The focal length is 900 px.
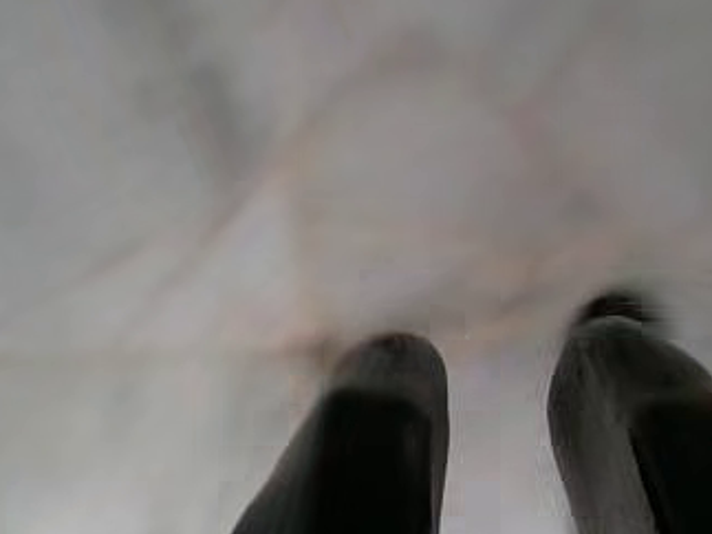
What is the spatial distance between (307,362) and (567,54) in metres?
0.29

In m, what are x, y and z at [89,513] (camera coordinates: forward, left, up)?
(0.707, 0.206, -0.191)

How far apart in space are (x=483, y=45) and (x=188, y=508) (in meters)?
0.41

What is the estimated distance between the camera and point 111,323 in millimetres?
709

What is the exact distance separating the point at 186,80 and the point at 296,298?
0.19m

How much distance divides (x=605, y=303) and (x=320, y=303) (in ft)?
0.67

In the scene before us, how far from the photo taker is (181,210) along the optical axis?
693mm

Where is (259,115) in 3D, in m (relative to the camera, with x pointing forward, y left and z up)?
(0.675, 0.071, 0.111)

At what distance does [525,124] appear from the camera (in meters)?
0.62

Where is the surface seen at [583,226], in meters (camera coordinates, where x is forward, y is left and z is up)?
(0.616, -0.158, 0.028)

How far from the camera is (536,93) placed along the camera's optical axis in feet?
2.04

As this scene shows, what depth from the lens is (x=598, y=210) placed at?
0.61 meters

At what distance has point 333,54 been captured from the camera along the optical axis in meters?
0.66

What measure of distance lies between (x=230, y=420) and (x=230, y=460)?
0.098 ft

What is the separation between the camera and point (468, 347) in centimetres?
63.5

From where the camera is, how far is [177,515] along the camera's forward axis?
2.247 ft

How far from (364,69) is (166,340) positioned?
251 millimetres

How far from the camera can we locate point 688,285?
603 mm
